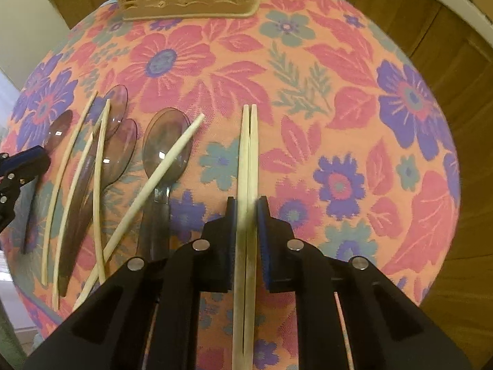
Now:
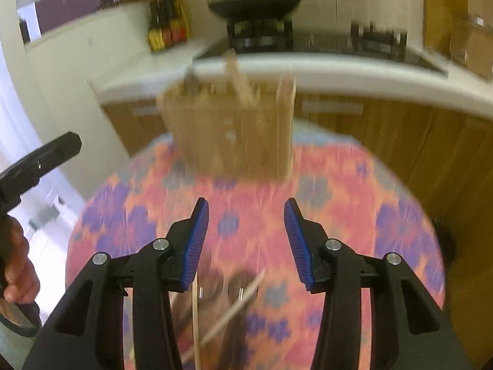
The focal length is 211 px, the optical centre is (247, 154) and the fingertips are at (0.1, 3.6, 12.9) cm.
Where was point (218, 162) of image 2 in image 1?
out of view
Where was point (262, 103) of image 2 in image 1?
out of view
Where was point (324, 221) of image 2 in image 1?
[301, 61]
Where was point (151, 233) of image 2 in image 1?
[69, 93]
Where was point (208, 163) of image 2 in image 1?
[148, 2]
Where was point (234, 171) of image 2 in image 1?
[179, 7]
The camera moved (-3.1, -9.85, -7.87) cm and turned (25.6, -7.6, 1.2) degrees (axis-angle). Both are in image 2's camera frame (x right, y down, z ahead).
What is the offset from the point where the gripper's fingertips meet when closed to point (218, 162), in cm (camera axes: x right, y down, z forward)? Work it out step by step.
Match in image 1: out of view, so can't triangulate
Estimated depth ≈ 32.5 cm
Right of the camera = (x - centre x) · depth / focal length = (218 - 247) · 32.5 / 211 = -4.5 cm
Down from the camera = (y - centre y) · depth / focal length = (162 - 154) · 32.5 / 211 = 1.2 cm
Offset = (right, down, depth) - fingertips = (-4.5, 1.2, 32.5) - (0.1, 3.6, 12.9) = (-4.6, -2.4, 19.6) cm
Between the fingers? no
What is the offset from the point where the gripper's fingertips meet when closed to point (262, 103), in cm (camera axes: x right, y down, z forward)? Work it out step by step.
Match in image 1: out of view, so can't triangulate
Estimated depth ≈ 23.2 cm
Right of the camera = (x - centre x) · depth / focal length = (262 - 247) · 23.2 / 211 = 1.6 cm
Down from the camera = (y - centre y) · depth / focal length = (103 - 154) · 23.2 / 211 = -5.6 cm
Offset = (right, down, depth) - fingertips = (1.6, -5.6, 23.2) - (0.1, 3.6, 12.9) = (1.5, -9.2, 10.3) cm
Between the fingers? no
